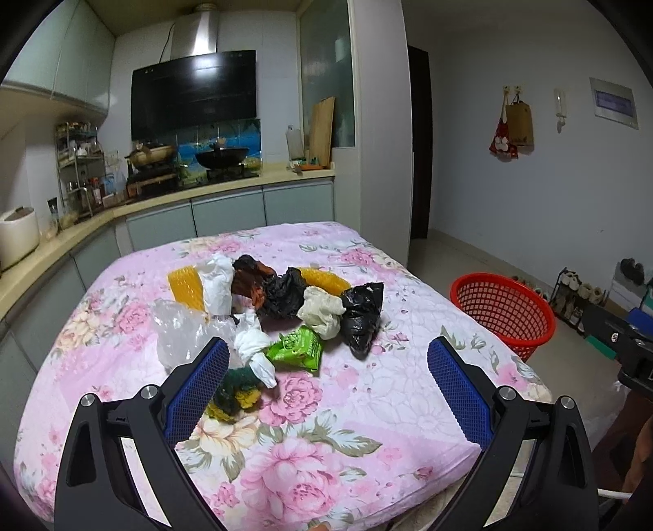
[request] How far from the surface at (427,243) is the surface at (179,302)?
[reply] It's about 2.437 m.
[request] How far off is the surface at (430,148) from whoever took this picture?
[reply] I'd say 2.133 m.
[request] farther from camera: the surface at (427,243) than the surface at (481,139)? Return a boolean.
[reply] true
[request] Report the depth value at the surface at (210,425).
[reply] 0.172 m from the camera.
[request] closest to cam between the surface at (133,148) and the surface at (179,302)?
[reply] The surface at (179,302) is in front.
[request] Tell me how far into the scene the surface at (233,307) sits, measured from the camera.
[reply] Close to 0.291 m.
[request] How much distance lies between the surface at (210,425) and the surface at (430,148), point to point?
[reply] About 2.637 m, straight-line.
